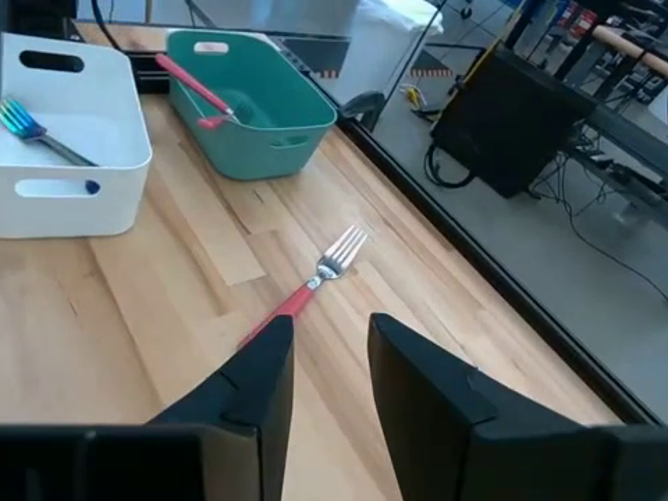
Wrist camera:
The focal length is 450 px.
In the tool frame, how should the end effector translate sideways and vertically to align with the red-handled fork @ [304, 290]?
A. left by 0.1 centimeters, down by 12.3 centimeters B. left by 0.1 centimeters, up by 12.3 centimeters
A
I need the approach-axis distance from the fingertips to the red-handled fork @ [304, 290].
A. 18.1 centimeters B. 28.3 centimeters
B
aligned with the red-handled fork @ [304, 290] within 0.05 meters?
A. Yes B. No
B
